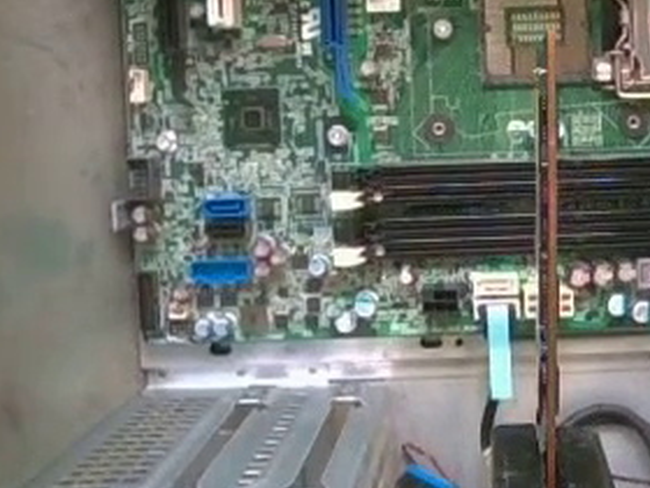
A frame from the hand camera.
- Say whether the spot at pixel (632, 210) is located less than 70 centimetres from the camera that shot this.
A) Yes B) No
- A
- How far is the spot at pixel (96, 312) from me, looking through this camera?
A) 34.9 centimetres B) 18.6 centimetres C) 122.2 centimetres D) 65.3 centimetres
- A
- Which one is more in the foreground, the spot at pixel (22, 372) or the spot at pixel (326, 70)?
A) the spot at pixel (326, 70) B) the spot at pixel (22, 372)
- B
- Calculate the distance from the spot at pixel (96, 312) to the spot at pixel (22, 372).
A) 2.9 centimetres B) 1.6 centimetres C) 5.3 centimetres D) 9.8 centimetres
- C
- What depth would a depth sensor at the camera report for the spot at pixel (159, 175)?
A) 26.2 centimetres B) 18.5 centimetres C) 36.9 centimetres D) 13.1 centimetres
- C
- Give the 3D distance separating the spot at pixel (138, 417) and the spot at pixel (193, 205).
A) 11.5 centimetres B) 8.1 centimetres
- B
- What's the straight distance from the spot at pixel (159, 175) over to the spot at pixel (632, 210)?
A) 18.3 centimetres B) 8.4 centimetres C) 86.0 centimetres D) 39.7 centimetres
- A
